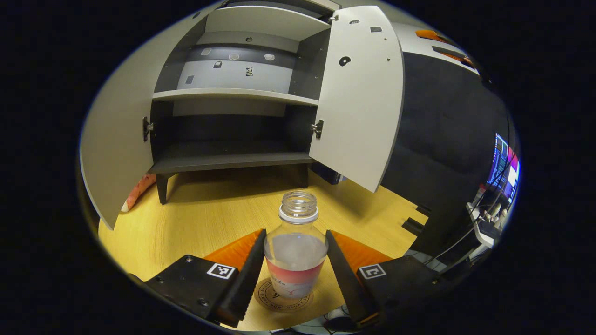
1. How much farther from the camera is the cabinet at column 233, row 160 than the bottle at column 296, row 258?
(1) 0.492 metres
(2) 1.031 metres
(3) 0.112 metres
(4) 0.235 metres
(4) 0.235 metres
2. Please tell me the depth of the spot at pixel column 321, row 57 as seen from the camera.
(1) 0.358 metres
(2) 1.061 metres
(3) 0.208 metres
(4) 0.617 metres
(1) 0.358 metres
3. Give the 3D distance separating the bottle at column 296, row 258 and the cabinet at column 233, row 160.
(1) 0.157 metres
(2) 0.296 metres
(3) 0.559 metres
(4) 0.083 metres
(2) 0.296 metres
